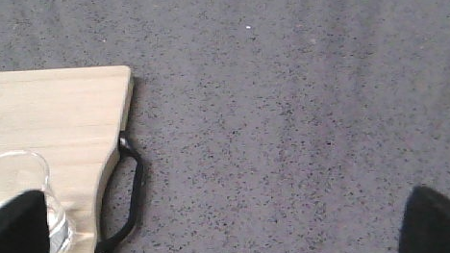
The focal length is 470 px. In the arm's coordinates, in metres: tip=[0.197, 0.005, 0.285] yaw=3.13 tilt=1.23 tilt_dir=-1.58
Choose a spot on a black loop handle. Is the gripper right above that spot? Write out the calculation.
Black loop handle: pixel (107, 245)
Going straight down, the gripper lands: below the image
Gap right in the image ≈ -0.084 m
Gap up in the image ≈ 0.100 m
Image right, in the arm's axes = (cos(yaw), sin(yaw)) = (cos(3.13), sin(3.13)) = (-1.000, 0.012)
Image up, in the arm's axes = (-sin(yaw), cos(yaw)) = (-0.012, -1.000)
Move = gap right * image right + gap up * image up = -0.084 * (-1.000, 0.012) + 0.100 * (-0.012, -1.000) = (0.083, -0.101) m
Target = tip + move = (0.197, 0.005) + (0.083, -0.101) = (0.280, -0.096) m
Length of the move = sqrt(0.083^2 + (-0.101)^2) = 0.131 m
Lined up (within 0.02 m)? 0.131 >= 0.02, so no
